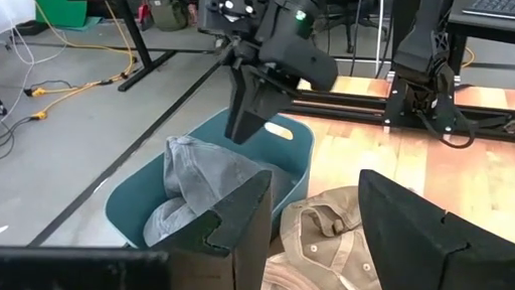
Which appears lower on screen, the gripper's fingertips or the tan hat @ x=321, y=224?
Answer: the tan hat @ x=321, y=224
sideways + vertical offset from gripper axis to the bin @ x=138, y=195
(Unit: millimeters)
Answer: 200 left and 173 down
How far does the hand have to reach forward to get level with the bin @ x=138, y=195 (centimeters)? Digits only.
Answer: 27.8
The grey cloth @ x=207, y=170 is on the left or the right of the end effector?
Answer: left
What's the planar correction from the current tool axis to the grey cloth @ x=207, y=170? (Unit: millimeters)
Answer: 98 left and 122 down
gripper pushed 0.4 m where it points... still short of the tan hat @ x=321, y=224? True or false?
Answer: false
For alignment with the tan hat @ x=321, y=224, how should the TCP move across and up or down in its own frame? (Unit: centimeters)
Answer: 4.4 right and 21.3 down
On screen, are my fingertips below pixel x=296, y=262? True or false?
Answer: false
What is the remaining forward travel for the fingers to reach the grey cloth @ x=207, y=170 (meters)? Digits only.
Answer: 0.250
